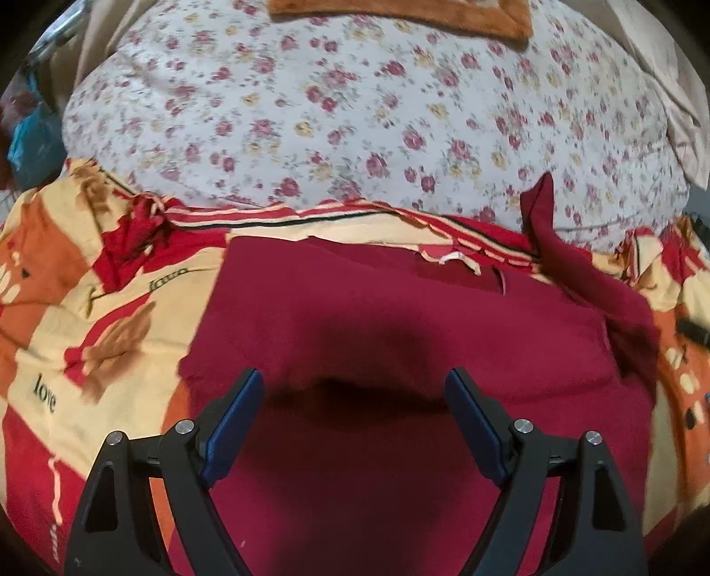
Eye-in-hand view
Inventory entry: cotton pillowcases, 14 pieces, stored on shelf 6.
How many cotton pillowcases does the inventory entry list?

The entry lists 14 pieces.

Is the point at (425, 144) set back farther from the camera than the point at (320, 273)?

yes

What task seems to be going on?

The gripper seems to be about to handle or fold a dark red garment laid on a patterned blanket.

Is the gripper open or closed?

It is open.

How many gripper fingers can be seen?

Two.

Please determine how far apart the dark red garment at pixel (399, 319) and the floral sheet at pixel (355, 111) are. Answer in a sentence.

The 3D distance between the dark red garment at pixel (399, 319) and the floral sheet at pixel (355, 111) comes to 265 millimeters.

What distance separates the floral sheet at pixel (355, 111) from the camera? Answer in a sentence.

In camera coordinates, the floral sheet at pixel (355, 111) has a depth of 284 millimeters.

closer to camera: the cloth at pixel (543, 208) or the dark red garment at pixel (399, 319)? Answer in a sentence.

Of the two, the cloth at pixel (543, 208) and the dark red garment at pixel (399, 319), the one nearest the camera is the dark red garment.

